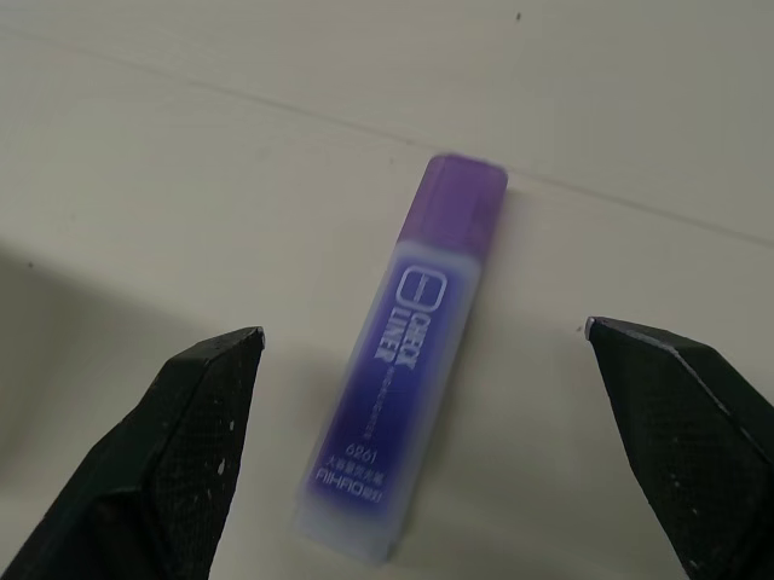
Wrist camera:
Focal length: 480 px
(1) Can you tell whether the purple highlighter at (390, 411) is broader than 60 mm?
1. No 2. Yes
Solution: 1.
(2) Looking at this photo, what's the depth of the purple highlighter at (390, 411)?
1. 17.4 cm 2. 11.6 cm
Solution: 2.
